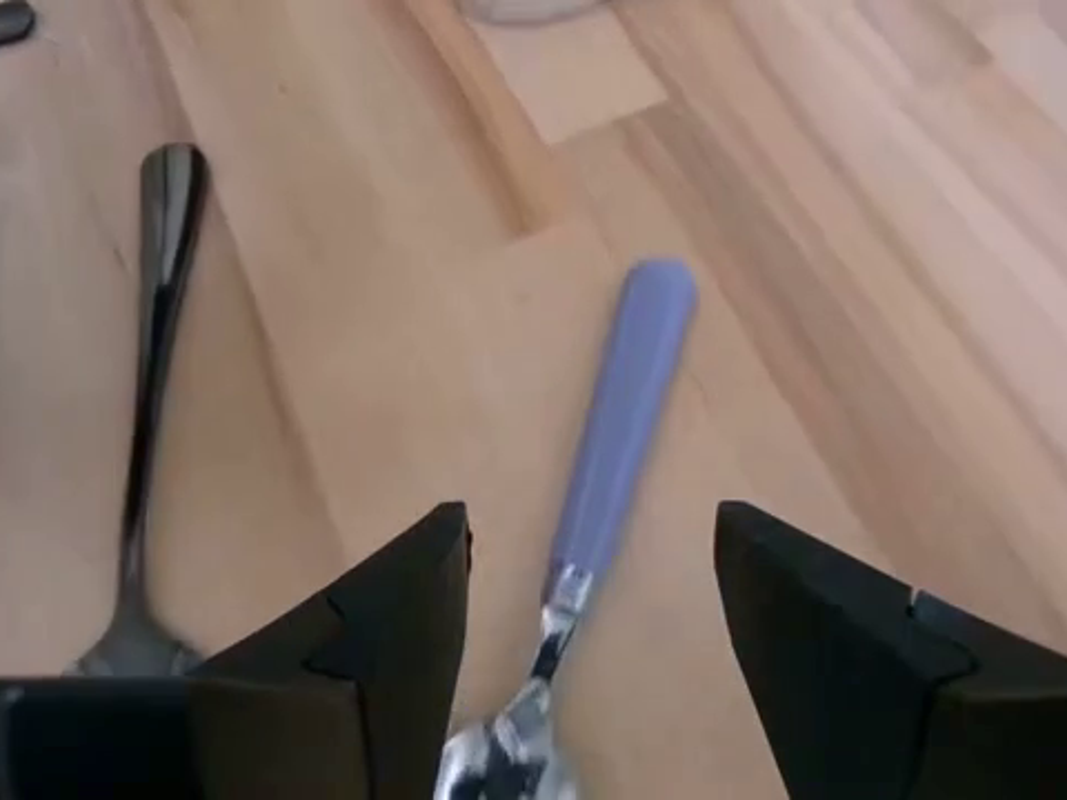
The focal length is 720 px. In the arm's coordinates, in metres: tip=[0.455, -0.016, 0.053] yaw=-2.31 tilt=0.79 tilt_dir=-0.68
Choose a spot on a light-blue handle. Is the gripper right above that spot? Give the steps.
Light-blue handle: pixel (612, 423)
Where the gripper would land: (596, 594)
Offset right in the picture: about 0.005 m
Offset up in the picture: about 0.040 m
Picture right, in the arm's axes = (cos(yaw), sin(yaw)) = (cos(-2.31), sin(-2.31)) = (-0.674, -0.739)
Picture up, in the arm's axes = (-sin(yaw), cos(yaw)) = (0.739, -0.674)
Move = offset right * picture right + offset up * picture up = 0.005 * (-0.674, -0.739) + 0.040 * (0.739, -0.674) = (0.026, -0.031) m
New position = tip + move = (0.455, -0.016) + (0.026, -0.031) = (0.481, -0.047) m
Length of the move = sqrt(0.026^2 + (-0.031)^2) = 0.040 m
Lined up (within 0.02 m)? 0.040 >= 0.02, so no
